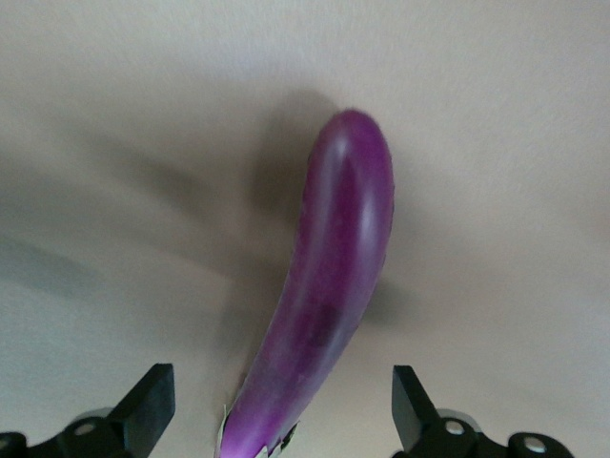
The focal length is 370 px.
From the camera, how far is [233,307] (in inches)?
7.76

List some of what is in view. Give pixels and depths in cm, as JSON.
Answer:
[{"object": "eggplant", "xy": [329, 297], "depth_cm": 15.4}]

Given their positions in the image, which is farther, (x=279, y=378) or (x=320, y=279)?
(x=279, y=378)

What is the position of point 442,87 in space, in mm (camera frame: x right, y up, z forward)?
(60, 65, 163)

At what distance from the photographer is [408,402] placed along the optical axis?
0.407 feet

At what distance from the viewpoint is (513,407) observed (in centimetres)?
28.4

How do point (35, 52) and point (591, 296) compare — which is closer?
point (35, 52)

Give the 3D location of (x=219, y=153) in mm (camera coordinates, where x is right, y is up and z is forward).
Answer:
(-38, 35, 161)

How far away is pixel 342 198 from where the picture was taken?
140mm

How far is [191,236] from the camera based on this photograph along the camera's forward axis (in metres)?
0.176

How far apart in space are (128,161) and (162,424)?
106mm

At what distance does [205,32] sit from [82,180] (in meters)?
0.081

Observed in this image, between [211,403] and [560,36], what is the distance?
0.264 meters

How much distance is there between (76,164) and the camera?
0.153 meters

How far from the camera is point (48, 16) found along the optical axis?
130 mm

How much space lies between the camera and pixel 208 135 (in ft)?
0.514

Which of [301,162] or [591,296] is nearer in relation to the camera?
[301,162]

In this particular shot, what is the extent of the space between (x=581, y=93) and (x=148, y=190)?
0.206 m
